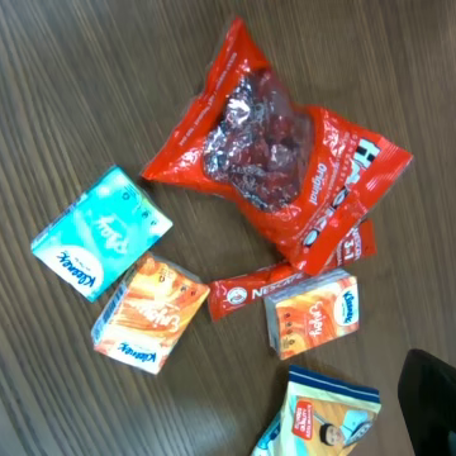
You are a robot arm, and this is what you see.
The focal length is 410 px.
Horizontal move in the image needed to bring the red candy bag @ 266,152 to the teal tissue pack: left.
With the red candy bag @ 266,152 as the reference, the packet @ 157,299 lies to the left in the picture.
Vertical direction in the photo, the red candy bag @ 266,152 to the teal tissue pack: down.
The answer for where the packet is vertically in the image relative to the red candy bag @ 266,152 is down.
